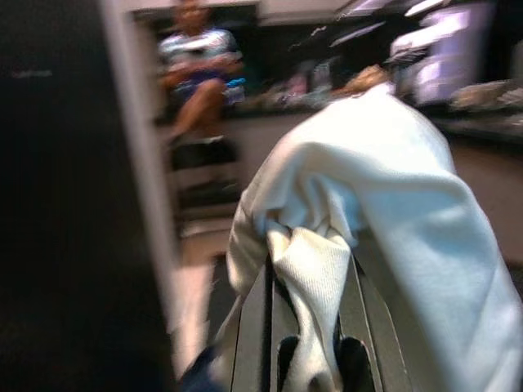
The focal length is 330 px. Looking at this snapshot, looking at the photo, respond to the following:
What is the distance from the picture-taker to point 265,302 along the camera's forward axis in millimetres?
72

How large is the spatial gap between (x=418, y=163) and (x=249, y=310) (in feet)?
0.196

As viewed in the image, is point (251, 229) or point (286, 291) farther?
point (251, 229)

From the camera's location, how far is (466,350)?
0.089m

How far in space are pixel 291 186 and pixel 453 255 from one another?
5.0 centimetres

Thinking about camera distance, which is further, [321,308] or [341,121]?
[341,121]

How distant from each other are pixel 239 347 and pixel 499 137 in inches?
38.85

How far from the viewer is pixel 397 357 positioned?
0.220 feet

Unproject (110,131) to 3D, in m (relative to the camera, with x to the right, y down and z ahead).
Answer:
(-0.409, -0.173, 0.890)

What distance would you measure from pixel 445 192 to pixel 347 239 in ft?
0.101

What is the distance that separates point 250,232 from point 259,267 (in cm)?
1.2

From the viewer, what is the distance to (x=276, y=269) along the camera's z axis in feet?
0.251

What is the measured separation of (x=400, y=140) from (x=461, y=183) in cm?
2.1

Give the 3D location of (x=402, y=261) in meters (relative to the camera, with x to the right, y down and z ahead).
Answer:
(0.038, 0.018, 0.091)

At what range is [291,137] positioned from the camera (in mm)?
99

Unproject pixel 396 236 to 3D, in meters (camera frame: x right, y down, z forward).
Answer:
(0.037, 0.011, 0.091)

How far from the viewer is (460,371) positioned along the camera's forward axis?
89mm

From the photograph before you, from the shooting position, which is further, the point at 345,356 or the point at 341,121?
the point at 341,121

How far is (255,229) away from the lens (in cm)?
9.7

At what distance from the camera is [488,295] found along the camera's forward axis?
0.091 m

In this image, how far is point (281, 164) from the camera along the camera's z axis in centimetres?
9.4
